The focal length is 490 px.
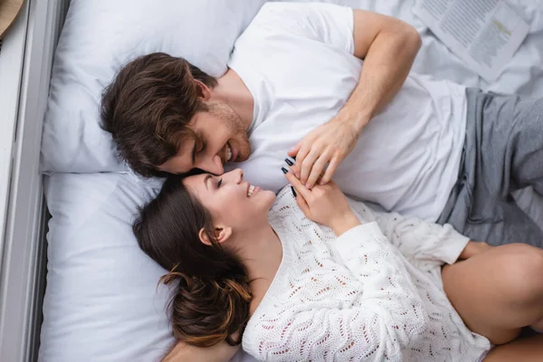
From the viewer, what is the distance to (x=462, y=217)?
52.6 inches

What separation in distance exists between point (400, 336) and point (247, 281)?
0.37 m

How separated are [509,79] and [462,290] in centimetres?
79

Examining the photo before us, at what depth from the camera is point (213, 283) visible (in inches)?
46.4

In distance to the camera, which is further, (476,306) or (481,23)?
(481,23)

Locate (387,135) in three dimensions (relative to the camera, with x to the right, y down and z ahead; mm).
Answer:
(314, -123, 1312)

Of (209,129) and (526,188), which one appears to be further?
(526,188)

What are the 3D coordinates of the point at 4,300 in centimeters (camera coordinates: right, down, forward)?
(-54, 24, 98)

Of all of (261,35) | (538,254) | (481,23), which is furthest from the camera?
(481,23)

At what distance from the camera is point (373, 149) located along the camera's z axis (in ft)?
4.24

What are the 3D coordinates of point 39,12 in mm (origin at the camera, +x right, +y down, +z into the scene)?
(-551, -400, 1152)

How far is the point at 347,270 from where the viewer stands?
3.86ft

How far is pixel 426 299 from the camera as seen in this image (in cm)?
119

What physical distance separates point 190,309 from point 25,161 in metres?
0.50

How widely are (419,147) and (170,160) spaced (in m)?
0.68

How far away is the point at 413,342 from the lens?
43.0 inches

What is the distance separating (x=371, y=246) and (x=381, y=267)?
0.18 ft

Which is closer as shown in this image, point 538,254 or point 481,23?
point 538,254

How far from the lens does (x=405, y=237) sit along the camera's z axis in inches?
50.9

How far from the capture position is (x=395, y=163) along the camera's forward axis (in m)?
1.31

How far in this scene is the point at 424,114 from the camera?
1.36 m

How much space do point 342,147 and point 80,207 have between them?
0.65 meters

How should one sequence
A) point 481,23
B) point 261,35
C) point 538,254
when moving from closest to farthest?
point 538,254 < point 261,35 < point 481,23
